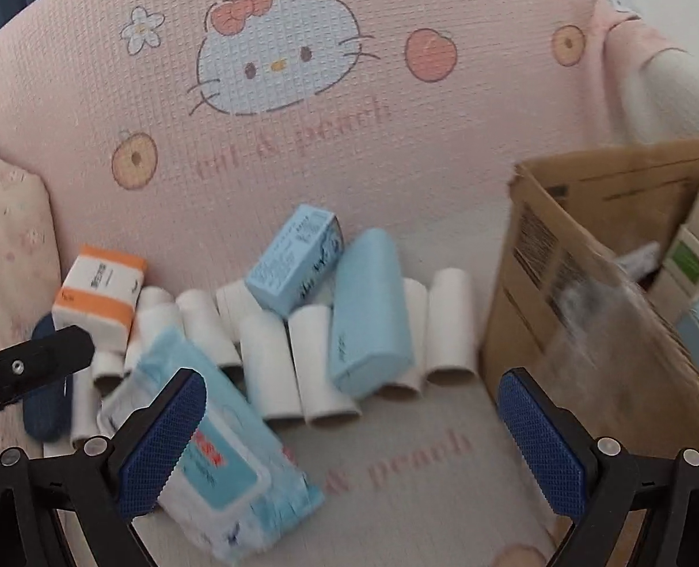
(1) What's the depth of pixel (393,216) in this frame? Give it in mm. Digits only.
Solution: 356
(2) how far away is pixel (346,534) from the camera in this shot
Give it in mm. Digits only.
Solution: 209
(3) Guess how far pixel (80,60) is from the lens. Give it in mm. Digits only.
Solution: 240
(4) What distance is pixel (378,126) from the camera at? Give it in mm. Digits only.
Solution: 320
(5) Tell which is farther away: pixel (216,126) or pixel (108,309).
Solution: pixel (216,126)
(6) Where along the depth axis is pixel (290,76), counting from the camera? Give it in mm. Digits only.
Solution: 289
